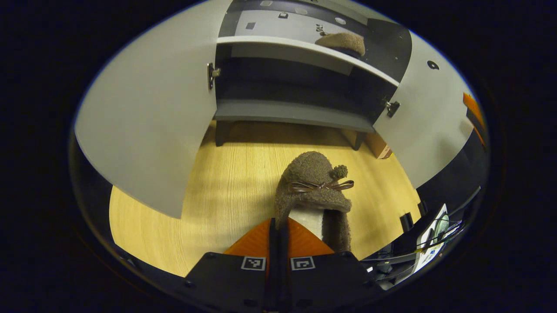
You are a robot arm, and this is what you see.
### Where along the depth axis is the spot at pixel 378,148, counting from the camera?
44.7 cm

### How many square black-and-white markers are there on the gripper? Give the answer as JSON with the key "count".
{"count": 2}

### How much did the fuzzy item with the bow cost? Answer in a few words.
Can't tell from the photo.

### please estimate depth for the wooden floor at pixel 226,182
33.1 cm

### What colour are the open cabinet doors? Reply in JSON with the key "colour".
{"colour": "white"}

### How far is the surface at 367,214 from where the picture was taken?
31.5 cm

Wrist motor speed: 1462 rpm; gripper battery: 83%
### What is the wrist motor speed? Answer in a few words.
1462 rpm

